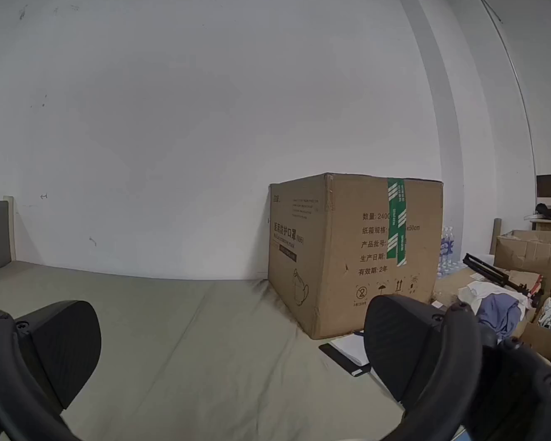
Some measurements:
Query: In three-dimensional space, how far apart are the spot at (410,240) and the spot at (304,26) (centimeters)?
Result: That's roughly 140 centimeters.
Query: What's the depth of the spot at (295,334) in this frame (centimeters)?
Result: Roughly 71 centimeters from the viewpoint.
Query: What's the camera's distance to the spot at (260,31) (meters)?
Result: Approximately 1.12 meters.
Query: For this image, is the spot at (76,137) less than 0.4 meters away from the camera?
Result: no
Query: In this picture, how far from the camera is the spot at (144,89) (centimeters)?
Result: Around 97 centimeters.
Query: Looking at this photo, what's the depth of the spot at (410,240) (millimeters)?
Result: It's roughly 741 millimeters from the lens.
